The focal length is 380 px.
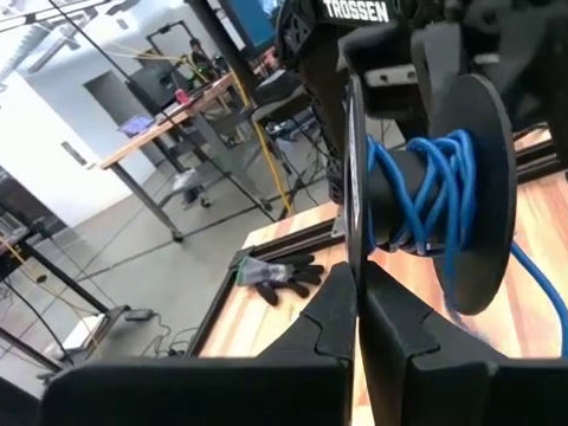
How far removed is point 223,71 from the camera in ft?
10.435

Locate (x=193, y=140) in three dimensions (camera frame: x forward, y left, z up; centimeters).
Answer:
(348.1, 78.8, 64.1)

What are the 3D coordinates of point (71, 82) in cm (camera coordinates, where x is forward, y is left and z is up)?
(550.0, 287.2, 177.9)

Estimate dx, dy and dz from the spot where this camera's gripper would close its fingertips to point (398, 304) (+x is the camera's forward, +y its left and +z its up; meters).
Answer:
(-0.033, -0.002, 0.002)

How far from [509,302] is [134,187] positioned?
3.436 metres

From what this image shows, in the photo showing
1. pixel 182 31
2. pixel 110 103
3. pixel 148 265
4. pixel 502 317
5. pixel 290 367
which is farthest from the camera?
pixel 110 103

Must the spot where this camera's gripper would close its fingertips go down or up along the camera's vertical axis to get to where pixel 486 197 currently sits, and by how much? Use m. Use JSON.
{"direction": "up", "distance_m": 0.025}

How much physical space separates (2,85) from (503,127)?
252.67 inches

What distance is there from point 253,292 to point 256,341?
0.149 m

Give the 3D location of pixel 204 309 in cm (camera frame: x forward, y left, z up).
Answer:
(239.2, 48.1, -59.0)

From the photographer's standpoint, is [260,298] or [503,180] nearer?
[503,180]

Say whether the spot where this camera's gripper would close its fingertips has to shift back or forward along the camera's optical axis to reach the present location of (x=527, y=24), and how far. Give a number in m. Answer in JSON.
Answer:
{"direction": "forward", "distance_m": 0.075}

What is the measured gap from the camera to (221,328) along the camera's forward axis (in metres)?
0.815

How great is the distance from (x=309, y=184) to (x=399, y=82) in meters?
2.604

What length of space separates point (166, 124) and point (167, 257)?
1.212 m

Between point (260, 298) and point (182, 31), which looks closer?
point (260, 298)

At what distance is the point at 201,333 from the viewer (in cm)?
81.9

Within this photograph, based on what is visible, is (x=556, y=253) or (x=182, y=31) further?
(x=182, y=31)

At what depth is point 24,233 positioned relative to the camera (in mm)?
2506

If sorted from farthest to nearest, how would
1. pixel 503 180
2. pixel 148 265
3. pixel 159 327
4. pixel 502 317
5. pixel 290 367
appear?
pixel 148 265 → pixel 159 327 → pixel 502 317 → pixel 503 180 → pixel 290 367

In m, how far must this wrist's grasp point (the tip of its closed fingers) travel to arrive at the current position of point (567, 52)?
0.153

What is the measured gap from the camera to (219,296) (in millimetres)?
888

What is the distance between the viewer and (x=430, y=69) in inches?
7.83

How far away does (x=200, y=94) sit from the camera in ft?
9.359

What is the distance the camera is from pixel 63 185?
5.588 meters

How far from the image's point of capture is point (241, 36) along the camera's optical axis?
0.929 meters

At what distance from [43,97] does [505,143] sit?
635.5 centimetres
